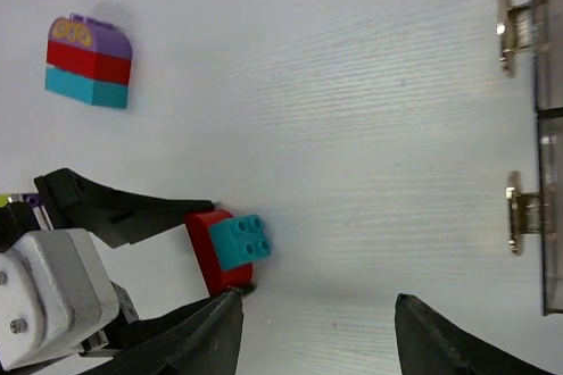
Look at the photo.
I need to line up with the purple plastic brick at x=84, y=32. How far sideways?
1. 0.177 meters to the left
2. 0.177 meters to the right
Answer: 1
I need to line up with the teal-blue lego at x=241, y=242. How far sideways?
1. 0.050 meters to the left
2. 0.050 meters to the right
Answer: 1
I need to line up with the red plastic brick at x=99, y=66. How far sideways?
1. 0.167 meters to the right
2. 0.167 meters to the left
Answer: 2
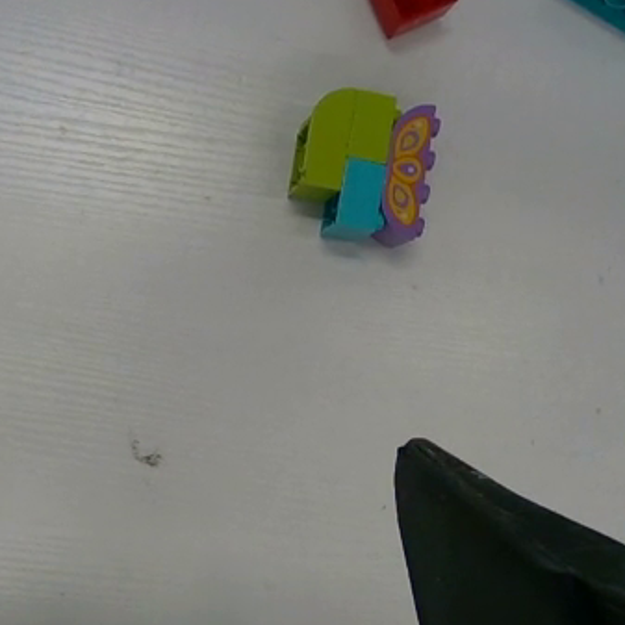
I need to line up with the purple lego at x=410, y=162. How far sideways?
1. 0.094 meters to the left
2. 0.094 meters to the right
Answer: 2
I need to line up with the lime green brick at x=377, y=112. How far sideways?
1. 0.078 meters to the left
2. 0.078 meters to the right
Answer: 2
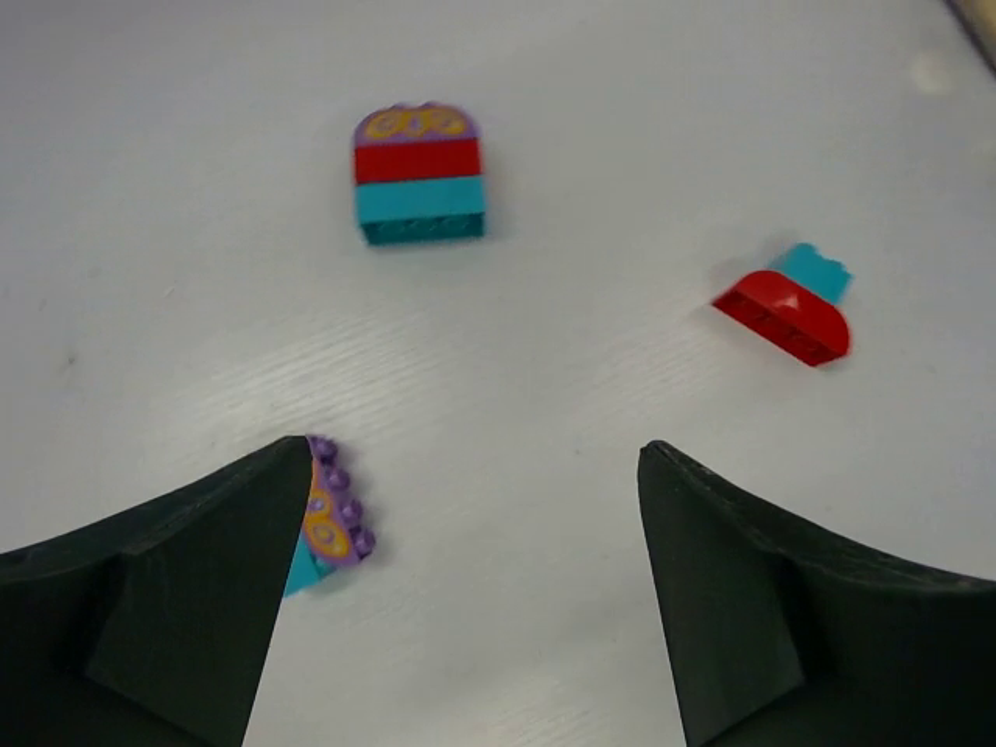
I need to line up with the glossy rounded purple flower-printed brick at x=402, y=123. How far sideways?
1. 0.040 meters to the right
2. 0.040 meters to the left
Answer: 2
I need to line up with the red arched lego at x=766, y=302. How far sideways?
1. 0.136 meters to the left
2. 0.136 meters to the right
Answer: 2
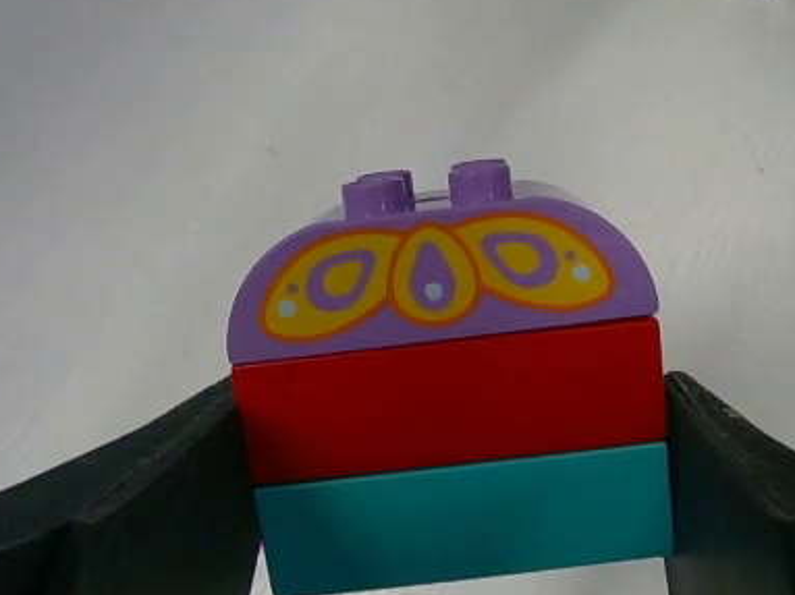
I need to line up with the purple plastic brick at x=380, y=200. How far sideways, in m?
Answer: 0.011 meters to the left
I need to line up with the teal-blue lego at x=592, y=506. How far sideways?
1. 0.021 meters to the right
2. 0.021 meters to the left
Answer: 1
